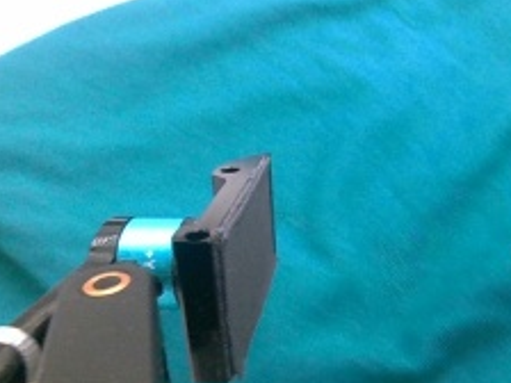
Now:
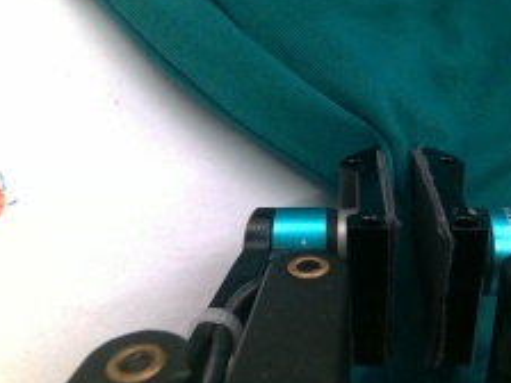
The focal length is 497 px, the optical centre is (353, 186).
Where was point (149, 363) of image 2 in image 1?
on the gripper
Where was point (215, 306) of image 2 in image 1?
on the gripper
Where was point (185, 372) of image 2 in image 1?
on the gripper
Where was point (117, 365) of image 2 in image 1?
on the gripper
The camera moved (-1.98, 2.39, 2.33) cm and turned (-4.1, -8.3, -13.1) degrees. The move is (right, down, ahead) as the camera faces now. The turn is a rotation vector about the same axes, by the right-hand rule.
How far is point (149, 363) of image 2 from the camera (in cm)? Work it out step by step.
Match in image 1: it moves with the camera, so can't triangulate
Depth ≈ 5.8 cm
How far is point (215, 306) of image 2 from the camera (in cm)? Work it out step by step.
Match in image 1: it moves with the camera, so can't triangulate
Depth ≈ 7.2 cm
